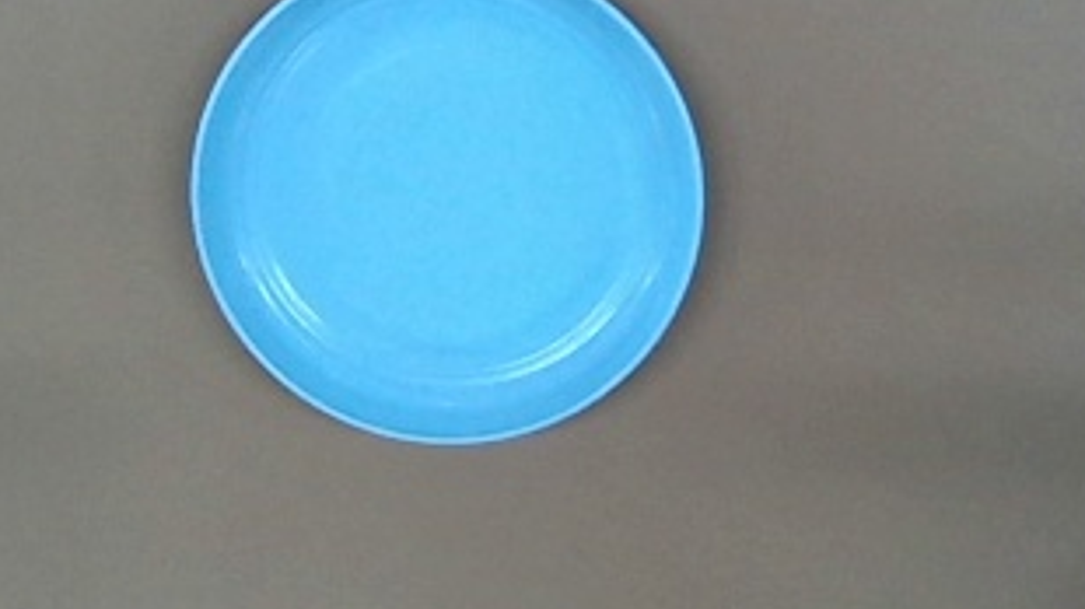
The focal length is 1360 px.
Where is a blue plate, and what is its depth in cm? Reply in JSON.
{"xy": [446, 159], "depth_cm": 53.7}
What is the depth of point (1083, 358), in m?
0.555
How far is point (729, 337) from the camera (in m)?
0.556
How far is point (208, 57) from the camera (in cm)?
53.6
